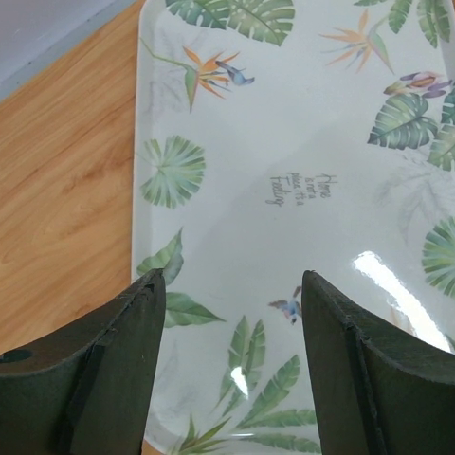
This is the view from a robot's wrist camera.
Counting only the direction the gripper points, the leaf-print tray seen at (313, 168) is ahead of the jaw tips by 0.196 metres.
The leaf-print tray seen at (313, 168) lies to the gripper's right.
